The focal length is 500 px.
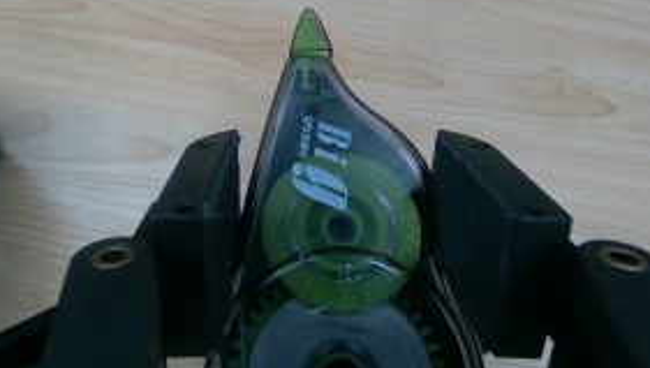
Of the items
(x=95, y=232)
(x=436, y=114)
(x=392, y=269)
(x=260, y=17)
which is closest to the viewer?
(x=392, y=269)

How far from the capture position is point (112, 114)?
0.623 feet

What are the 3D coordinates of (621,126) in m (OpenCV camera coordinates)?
(0.114, -0.023, 0.202)

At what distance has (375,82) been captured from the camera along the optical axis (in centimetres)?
20.6

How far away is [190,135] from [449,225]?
0.400 ft

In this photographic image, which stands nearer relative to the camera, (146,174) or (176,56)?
(146,174)

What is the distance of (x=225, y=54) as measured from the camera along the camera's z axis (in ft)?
0.683

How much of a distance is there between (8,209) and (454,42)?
0.188 metres

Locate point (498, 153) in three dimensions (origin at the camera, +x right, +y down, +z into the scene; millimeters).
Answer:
(31, -6, 94)

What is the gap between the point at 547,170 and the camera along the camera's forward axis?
0.625 feet

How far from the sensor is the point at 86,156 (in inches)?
7.10

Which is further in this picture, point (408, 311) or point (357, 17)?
point (357, 17)

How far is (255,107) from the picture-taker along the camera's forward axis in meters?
0.195

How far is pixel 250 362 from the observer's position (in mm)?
82

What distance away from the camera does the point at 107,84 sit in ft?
0.645

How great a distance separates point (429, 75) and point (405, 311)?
14.5cm

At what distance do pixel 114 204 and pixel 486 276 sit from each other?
0.441 feet
